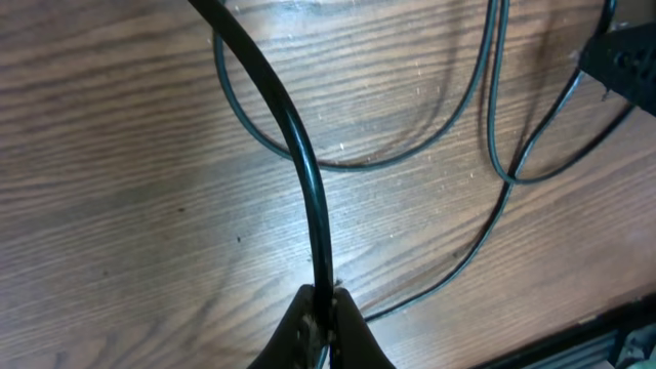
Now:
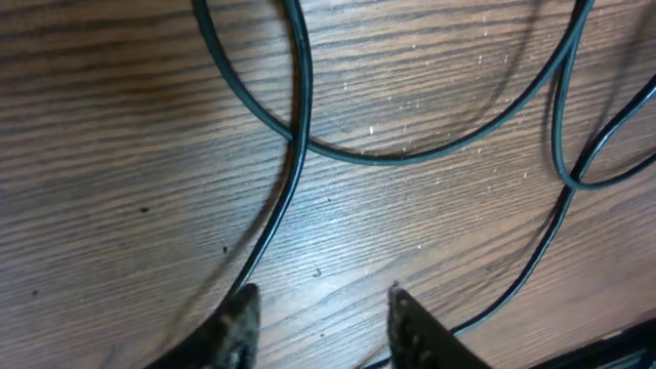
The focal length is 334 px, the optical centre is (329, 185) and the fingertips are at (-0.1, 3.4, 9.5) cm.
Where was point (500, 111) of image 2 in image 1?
[440, 127]
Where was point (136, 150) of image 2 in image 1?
[176, 167]
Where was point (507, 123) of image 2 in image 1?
[449, 136]
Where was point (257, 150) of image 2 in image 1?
[259, 164]
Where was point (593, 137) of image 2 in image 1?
[523, 143]
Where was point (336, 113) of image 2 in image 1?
[314, 135]
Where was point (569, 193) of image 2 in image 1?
[508, 188]
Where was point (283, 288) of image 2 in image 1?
[284, 271]
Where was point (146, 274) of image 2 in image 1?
[181, 259]
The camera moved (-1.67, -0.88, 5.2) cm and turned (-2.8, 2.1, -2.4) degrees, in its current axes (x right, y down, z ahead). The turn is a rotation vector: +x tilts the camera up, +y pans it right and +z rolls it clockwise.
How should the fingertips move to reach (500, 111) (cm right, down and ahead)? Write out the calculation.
In image 1: (440, 127)
Lens distortion: small
With the camera's turn undone = (440, 127) rotated by (2.8, -2.1, 2.4) degrees = (430, 115)
Disparity in x = 430 - 500 = -70 px
Pixels from centre = 430 - 329 = 101 px
Depth = (focal length * move right - pixels from centre * move ahead) / disparity = (334 * (-1.67) - 101 * 5.2) / (-70) = (-557.78 - 525.2) / (-70) = -1082.98 / (-70) = 15.5 cm
Right of the camera = (x - centre x) * depth / focal length = (500 - 329) * 15.5 / 334 = 7.9 cm
Down from the camera = (y - centre y) * depth / focal length = (111 - 185) * 15.5 / 334 = -3.4 cm
From the fingertips = (right, down, depth) - fingertips = (7.9, -3.4, 15.5) - (-0.1, 3.4, 9.5) = (8.0, -6.8, 6.0) cm
Would the fingertips close on that exact spot? no
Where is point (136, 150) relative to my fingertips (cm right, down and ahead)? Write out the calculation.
In image 1: (176, 167)
Lens distortion: small
With the camera's turn undone = (176, 167) rotated by (2.8, -2.1, 2.4) degrees = (161, 143)
Disparity in x = 161 - 136 = 25 px
Pixels from centre = 161 - 329 = -168 px
Depth = (focal length * move right - pixels from centre * move ahead) / disparity = (334 * (-1.67) - (-168) * 5.2) / 25 = (-557.78 - (-873.6)) / 25 = 315.82 / 25 = 12.6 cm
Right of the camera = (x - centre x) * depth / focal length = (136 - 329) * 12.6 / 334 = -7.3 cm
Down from the camera = (y - centre y) * depth / focal length = (150 - 185) * 12.6 / 334 = -1.3 cm
From the fingertips = (right, down, depth) - fingertips = (-7.3, -1.3, 12.6) - (-0.1, 3.4, 9.5) = (-7.2, -4.7, 3.1) cm
Would the fingertips close on that exact spot? no
